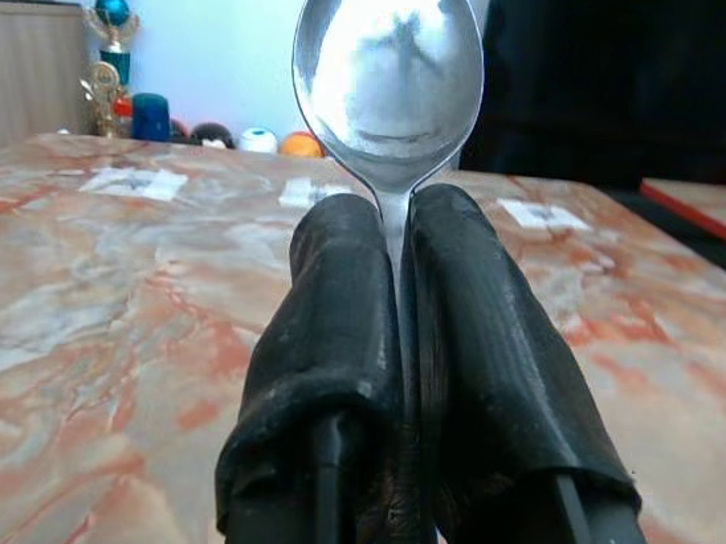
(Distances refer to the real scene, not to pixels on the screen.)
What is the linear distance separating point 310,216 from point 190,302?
334 millimetres

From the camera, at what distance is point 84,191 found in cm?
59.8

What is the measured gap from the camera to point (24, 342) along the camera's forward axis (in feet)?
1.098

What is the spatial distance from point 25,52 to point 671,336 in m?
1.115

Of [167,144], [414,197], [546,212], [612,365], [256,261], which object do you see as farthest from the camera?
[167,144]

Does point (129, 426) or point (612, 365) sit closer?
point (129, 426)

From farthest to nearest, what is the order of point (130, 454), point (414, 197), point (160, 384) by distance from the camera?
point (160, 384) → point (130, 454) → point (414, 197)

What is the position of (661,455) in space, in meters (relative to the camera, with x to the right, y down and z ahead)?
(0.174, 0.107, 0.301)

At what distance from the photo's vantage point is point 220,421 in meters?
0.289

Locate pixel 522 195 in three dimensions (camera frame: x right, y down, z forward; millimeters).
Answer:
(241, -117, 797)

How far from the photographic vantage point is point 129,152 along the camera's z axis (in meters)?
0.768

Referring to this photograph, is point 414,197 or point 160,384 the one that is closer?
point 414,197

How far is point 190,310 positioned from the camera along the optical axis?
1.276 feet

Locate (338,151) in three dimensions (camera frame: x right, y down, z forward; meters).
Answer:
(-0.005, -0.025, 0.112)

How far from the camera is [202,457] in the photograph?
26.6cm

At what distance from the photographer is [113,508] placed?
23.4 centimetres

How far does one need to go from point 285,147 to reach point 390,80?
1173mm

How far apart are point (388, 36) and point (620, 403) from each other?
0.315 metres

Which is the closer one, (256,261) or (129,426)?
(129,426)

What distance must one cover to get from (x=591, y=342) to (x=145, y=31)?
1197mm

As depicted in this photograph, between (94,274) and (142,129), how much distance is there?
56.2 cm

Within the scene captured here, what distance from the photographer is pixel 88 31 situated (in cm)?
119.7

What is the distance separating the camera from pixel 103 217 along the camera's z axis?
533 millimetres
